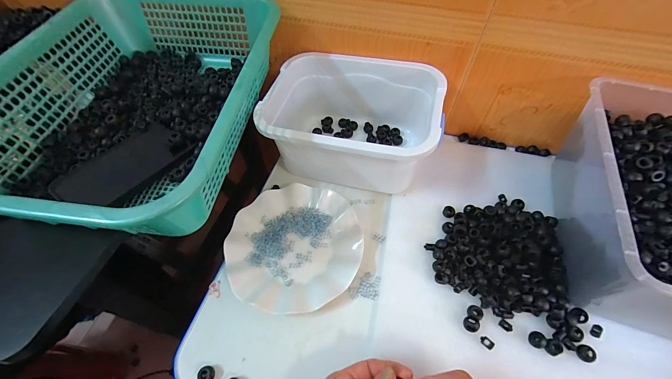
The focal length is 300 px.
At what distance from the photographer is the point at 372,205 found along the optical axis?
46.2 centimetres

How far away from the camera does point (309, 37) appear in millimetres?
466

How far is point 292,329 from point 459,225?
0.844 ft

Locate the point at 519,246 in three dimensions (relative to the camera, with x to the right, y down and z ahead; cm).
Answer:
(23.7, 7.4, 38.1)

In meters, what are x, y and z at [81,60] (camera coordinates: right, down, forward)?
(-0.363, -0.184, 0.422)

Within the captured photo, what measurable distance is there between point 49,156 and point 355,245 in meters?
0.403

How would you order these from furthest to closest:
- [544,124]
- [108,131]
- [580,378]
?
[544,124] → [108,131] → [580,378]

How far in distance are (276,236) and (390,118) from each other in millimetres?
285

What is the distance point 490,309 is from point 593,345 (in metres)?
0.111

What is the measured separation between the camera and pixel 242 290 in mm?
370

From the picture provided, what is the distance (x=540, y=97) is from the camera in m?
0.449

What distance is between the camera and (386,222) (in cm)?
44.3

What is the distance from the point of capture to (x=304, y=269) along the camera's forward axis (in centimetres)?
40.1

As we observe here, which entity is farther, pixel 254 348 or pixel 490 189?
pixel 490 189

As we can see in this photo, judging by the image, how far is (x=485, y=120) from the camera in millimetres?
507

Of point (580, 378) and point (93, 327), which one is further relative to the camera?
point (93, 327)

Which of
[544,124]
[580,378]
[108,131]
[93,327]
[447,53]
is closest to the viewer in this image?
[580,378]

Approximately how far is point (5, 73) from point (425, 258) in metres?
0.549

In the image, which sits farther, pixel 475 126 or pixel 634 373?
pixel 475 126

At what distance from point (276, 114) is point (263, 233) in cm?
18.3

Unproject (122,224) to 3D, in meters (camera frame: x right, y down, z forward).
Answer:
(-0.165, 0.027, 0.227)

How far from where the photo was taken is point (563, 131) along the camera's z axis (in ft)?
1.573

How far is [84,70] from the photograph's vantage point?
424mm
